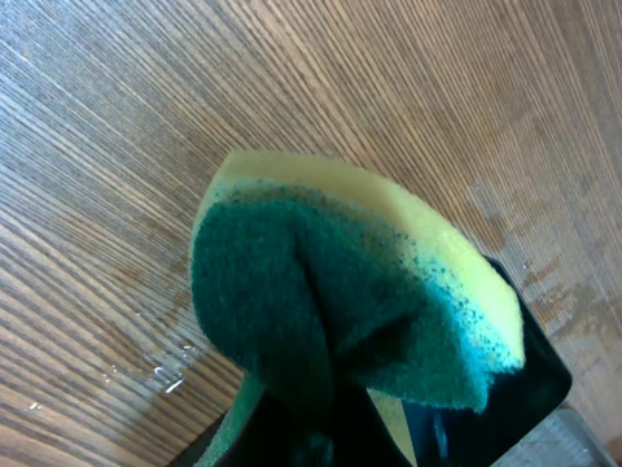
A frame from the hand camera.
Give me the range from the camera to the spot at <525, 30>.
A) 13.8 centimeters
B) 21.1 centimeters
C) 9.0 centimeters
B)

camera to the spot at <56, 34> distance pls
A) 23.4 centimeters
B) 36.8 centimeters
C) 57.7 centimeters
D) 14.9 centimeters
D)

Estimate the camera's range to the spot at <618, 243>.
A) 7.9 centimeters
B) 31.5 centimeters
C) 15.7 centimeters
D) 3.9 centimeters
B)

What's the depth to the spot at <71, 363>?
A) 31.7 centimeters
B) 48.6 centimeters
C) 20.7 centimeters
C)

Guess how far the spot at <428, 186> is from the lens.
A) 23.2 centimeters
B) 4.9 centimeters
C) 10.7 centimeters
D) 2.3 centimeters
A)

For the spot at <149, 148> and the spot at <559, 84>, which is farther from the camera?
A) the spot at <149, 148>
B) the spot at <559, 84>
B)

